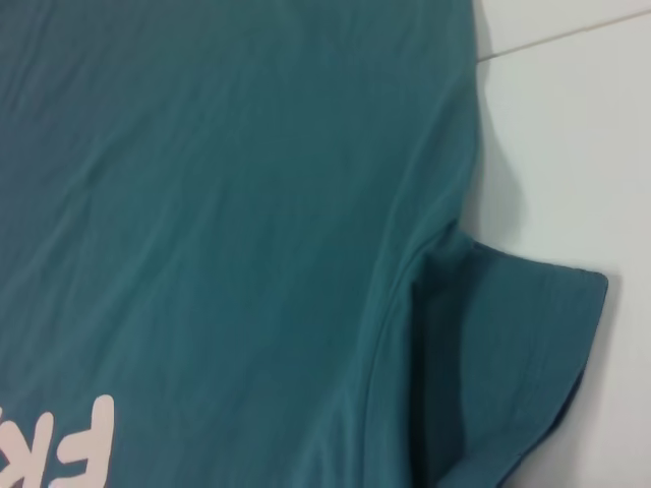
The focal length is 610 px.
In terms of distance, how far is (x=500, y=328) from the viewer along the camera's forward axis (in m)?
0.23

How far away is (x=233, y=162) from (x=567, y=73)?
171 mm

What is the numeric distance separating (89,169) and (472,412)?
280 millimetres

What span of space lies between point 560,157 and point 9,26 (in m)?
0.49

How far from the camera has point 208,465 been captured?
0.25 m

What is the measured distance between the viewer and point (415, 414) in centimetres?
22.7

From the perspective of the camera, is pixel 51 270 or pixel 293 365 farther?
pixel 51 270

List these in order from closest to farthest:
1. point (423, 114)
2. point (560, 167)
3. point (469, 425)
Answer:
point (469, 425)
point (560, 167)
point (423, 114)

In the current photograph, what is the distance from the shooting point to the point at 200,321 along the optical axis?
287mm

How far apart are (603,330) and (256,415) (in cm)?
13.5

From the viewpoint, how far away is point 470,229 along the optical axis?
0.26m

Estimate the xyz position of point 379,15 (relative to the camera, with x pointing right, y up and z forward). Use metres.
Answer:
(0.027, 0.128, 0.344)

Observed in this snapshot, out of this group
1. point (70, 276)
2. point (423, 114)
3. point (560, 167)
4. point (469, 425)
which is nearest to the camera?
point (469, 425)

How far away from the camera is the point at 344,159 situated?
30.2 cm

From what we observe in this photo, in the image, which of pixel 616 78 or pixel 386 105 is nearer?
pixel 616 78

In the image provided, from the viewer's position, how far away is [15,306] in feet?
1.14

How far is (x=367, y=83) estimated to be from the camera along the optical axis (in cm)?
32.2

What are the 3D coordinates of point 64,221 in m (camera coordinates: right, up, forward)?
(-0.158, 0.014, 0.369)

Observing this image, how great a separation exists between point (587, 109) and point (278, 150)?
5.89 inches

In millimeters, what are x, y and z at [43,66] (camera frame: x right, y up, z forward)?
(-220, 136, 474)

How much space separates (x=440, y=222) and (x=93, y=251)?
19.8cm

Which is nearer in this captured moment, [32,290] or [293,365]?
[293,365]

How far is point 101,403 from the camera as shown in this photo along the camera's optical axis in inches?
11.32
